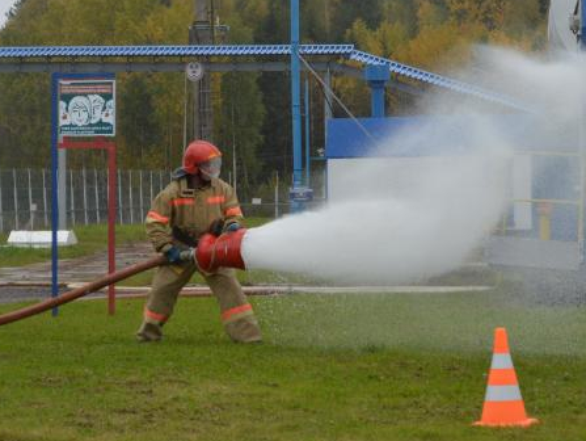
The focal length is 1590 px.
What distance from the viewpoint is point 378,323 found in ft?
53.4

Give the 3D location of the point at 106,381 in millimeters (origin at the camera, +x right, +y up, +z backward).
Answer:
(-1378, -1187, -11797)

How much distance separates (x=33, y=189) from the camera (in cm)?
5253

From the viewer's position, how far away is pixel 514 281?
21.5 metres

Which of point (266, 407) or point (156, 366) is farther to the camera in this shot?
point (156, 366)

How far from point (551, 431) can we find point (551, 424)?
262mm

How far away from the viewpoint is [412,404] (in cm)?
1022

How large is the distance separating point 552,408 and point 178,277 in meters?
5.24

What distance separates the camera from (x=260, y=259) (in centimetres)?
1328

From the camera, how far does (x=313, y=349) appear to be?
13.6 meters

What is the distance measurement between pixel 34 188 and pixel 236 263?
4009 cm

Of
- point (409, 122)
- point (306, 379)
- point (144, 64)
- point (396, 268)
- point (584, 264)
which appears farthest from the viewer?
point (144, 64)

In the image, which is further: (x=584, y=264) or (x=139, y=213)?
(x=139, y=213)

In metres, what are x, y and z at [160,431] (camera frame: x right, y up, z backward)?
(-0.78, -1.24, -9.45)

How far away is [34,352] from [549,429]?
618 centimetres

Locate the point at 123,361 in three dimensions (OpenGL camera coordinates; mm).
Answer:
(-1377, -1145, -12968)

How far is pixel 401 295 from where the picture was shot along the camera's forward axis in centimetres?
2070

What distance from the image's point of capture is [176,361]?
1287cm

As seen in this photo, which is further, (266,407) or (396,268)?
(396,268)

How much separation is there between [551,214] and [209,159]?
7.23 m

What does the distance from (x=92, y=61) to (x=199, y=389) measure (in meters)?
46.6

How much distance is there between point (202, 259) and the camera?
45.0ft

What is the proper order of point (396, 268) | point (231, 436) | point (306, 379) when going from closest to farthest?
point (231, 436) < point (306, 379) < point (396, 268)
